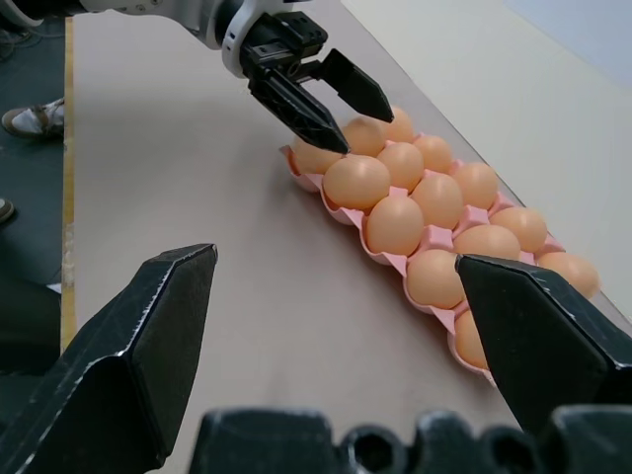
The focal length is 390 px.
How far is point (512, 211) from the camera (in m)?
0.29
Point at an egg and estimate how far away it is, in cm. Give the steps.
Pixel: (433, 281)
Edges: (425, 251), (439, 307)
Size in pixels = sqrt((439 - 425)**2 + (307 - 251)**2) = 58 px
Physical size ~ 3.7 cm
Depth = focal length * physical size / size in pixels = 390 * 3.7 / 58 = 24.9 cm
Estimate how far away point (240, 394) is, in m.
0.21
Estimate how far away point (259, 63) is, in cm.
24.6
